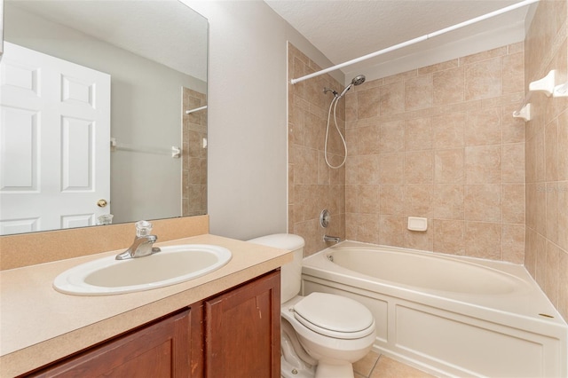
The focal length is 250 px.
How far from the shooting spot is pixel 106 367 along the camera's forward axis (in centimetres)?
49

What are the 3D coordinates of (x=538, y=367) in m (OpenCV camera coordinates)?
(1.20, 0.84, 1.17)

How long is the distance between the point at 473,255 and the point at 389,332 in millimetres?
1082

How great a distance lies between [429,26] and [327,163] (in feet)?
4.30

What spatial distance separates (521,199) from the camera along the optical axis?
74.4 inches

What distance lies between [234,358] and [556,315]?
152 centimetres

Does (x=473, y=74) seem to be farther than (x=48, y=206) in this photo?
Yes

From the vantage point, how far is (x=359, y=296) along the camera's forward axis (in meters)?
1.66

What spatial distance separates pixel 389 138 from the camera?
2443mm

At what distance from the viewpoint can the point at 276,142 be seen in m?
1.79

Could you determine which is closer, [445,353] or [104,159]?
[104,159]

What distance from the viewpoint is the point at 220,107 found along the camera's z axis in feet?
4.58

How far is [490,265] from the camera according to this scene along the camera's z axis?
6.20 feet

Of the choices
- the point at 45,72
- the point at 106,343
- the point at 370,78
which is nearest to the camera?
the point at 106,343

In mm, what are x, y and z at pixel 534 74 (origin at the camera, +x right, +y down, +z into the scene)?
(1610, -738, 1594)

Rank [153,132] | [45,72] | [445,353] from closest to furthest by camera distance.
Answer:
1. [45,72]
2. [153,132]
3. [445,353]

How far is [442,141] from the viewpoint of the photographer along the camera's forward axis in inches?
86.0

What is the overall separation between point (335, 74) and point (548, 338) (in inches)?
94.3

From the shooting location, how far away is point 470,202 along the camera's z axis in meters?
2.07

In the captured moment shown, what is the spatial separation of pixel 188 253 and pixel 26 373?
596 millimetres

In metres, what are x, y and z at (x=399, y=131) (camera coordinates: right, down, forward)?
(1.11, -0.55, 2.38)

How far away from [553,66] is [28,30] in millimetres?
2230

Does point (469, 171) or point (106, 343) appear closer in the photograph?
point (106, 343)
